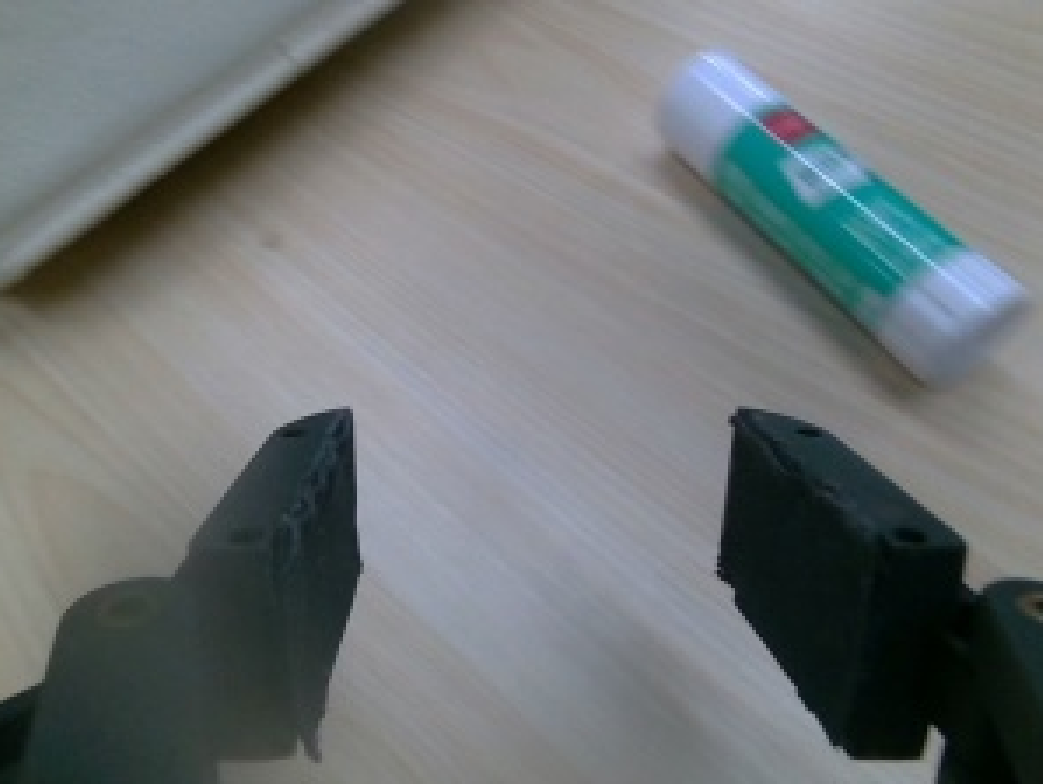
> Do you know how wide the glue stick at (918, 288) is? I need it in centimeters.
2.5
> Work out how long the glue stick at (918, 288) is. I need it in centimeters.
9.7
